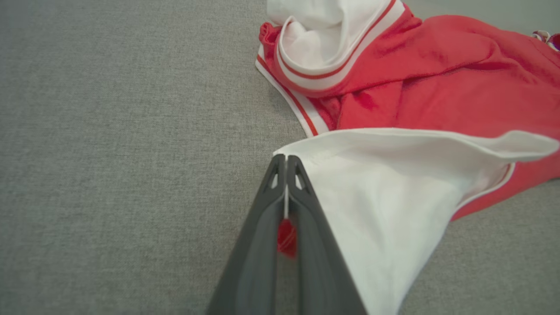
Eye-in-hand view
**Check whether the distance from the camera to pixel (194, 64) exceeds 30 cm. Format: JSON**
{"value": false}

